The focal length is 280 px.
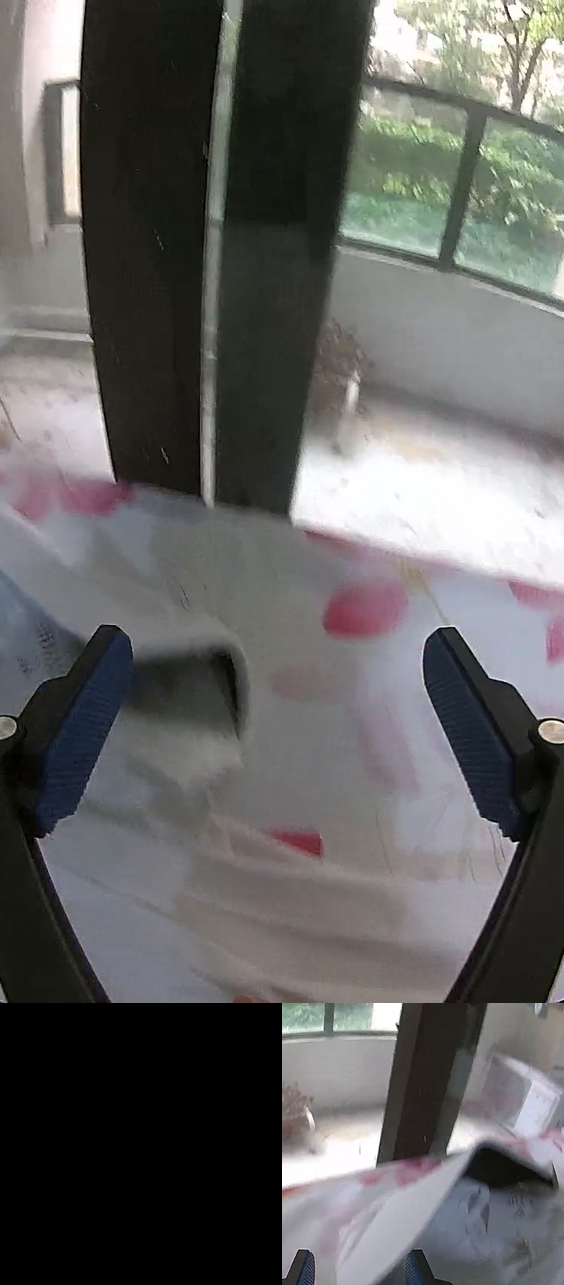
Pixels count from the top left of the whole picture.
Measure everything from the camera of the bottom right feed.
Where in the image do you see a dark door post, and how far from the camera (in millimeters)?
(418, 1044), 291 millimeters

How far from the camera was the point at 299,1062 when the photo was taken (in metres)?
1.428

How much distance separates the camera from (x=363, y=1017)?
1.668 metres

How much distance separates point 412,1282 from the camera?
0.098 metres

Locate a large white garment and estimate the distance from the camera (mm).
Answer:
[501,1273], 231 mm

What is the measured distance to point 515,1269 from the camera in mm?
238

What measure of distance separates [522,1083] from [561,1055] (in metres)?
0.426

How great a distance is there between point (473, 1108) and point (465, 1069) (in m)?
2.006

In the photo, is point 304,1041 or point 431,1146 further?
point 304,1041

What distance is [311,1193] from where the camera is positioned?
0.252m

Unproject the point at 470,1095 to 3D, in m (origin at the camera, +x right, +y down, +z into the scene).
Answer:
(0.404, -0.405, 2.333)

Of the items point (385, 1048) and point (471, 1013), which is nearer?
point (471, 1013)

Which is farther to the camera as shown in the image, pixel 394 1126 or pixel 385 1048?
pixel 385 1048

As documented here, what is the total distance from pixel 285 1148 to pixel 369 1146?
1.500 feet

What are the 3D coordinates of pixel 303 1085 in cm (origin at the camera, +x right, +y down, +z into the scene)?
(-66.5, -34.8, 149.5)

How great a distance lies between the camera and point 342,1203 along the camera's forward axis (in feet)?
0.831

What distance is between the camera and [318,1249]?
0.205m

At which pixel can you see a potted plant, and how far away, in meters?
(285,1108), 1.318 meters

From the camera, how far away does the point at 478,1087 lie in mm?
2314

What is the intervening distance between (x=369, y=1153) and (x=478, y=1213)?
50.23 inches
